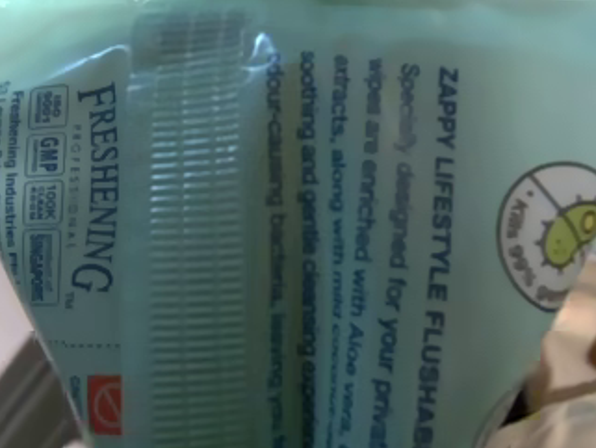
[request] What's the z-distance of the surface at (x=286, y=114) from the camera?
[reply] It's about 70 mm away.
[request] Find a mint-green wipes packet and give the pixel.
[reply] (x=335, y=238)
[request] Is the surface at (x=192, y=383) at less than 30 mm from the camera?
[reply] No.
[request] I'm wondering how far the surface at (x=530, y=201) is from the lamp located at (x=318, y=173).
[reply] The camera can't see the lamp from here.
